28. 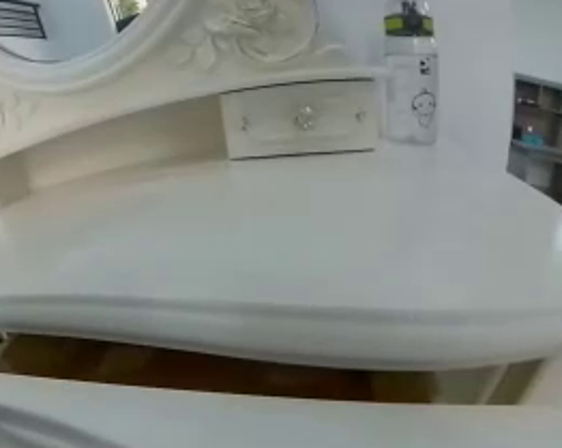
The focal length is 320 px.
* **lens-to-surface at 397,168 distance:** 0.347 m.
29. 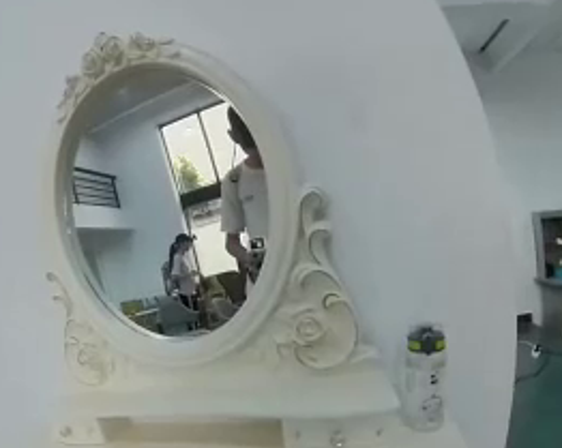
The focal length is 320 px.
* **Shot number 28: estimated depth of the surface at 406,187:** 0.284 m.
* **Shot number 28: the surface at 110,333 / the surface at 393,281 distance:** 0.135 m.
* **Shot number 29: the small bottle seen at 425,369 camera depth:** 0.505 m.
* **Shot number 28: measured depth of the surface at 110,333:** 0.139 m.
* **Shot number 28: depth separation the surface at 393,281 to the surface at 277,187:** 0.143 m.
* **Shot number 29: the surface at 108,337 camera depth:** 0.598 m.
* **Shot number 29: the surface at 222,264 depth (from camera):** 0.629 m.
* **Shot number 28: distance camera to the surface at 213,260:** 0.171 m.
